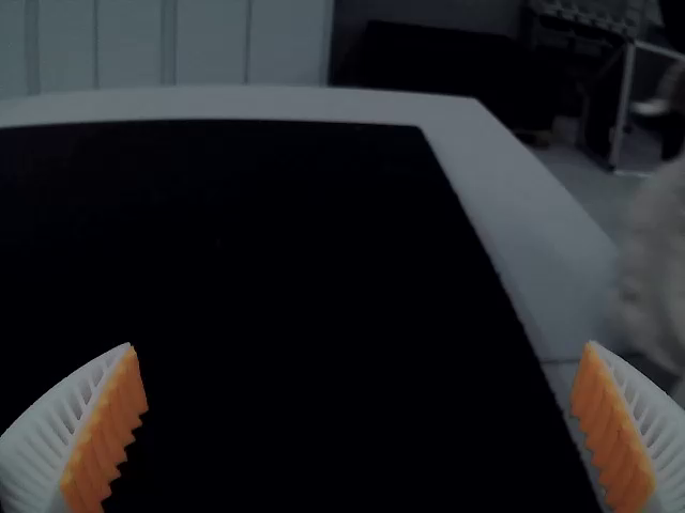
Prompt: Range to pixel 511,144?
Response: 895 mm

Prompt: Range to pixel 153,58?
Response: 3087 mm

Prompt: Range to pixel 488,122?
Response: 988 mm

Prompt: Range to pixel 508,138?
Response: 920 mm

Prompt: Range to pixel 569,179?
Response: 3004 mm

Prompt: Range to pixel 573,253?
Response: 596 mm

